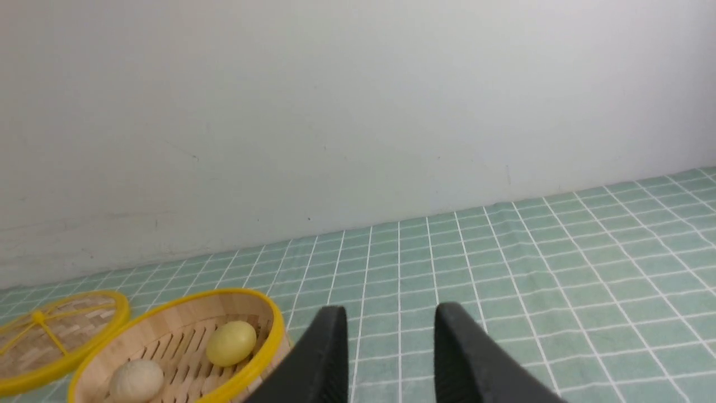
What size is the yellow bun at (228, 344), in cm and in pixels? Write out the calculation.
True size ≈ 5.7 cm
Edges: (208, 358), (253, 328)
Size in pixels = sqrt((253 - 208)^2 + (358 - 328)^2) = 54 px
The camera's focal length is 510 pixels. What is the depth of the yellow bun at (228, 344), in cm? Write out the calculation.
Distance = focal length * true size / size in pixels = 510 * 5.7 / 54 = 53.8 cm
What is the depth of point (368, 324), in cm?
62.3
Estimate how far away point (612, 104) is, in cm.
77.3
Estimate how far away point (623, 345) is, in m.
0.498
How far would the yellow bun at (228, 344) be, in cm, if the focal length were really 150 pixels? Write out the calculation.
Distance = focal length * true size / size in pixels = 150 * 5.7 / 54 = 15.8 cm
